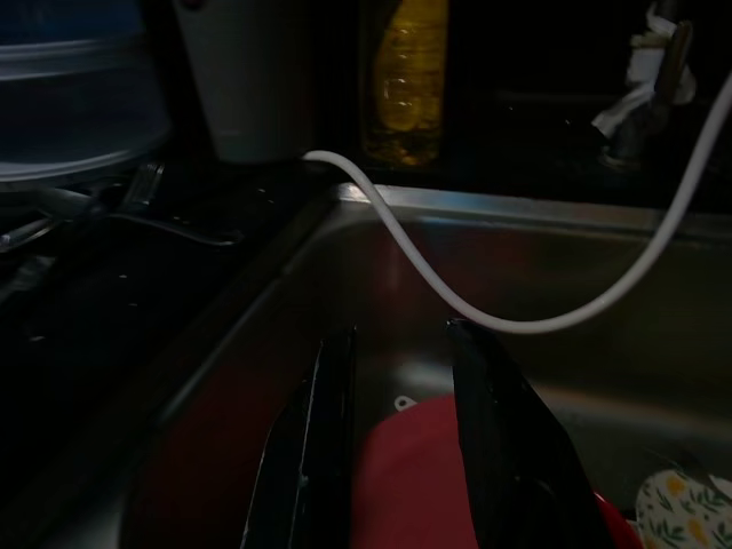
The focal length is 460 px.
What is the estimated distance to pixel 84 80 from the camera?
405 mm

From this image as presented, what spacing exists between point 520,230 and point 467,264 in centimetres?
5.6

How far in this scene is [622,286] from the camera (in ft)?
1.215

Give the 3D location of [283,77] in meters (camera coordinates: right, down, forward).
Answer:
(-0.072, -0.165, 0.407)

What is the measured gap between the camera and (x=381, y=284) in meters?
0.423

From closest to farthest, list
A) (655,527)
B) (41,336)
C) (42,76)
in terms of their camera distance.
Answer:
(41,336) < (655,527) < (42,76)

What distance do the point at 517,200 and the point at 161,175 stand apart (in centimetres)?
31.6

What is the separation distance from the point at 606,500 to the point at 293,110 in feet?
1.384

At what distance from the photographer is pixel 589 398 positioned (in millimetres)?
441

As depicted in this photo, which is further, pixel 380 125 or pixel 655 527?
pixel 380 125

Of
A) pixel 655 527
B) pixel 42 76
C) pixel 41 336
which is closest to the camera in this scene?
pixel 41 336

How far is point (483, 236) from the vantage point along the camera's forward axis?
40.3cm

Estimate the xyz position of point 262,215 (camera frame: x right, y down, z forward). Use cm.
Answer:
(-8.0, -3.8, 35.8)

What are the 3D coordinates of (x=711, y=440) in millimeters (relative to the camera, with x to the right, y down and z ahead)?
(310, 158, 408)

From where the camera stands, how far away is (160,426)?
224 millimetres

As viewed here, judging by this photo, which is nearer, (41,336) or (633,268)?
(41,336)

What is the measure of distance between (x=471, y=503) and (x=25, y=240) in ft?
1.093

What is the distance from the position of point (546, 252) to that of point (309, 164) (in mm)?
233

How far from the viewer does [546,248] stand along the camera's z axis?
39.3 cm

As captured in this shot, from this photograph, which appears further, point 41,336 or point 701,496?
point 701,496

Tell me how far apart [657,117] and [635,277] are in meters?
0.122

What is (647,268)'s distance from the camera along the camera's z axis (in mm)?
362

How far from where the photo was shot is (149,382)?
0.747ft
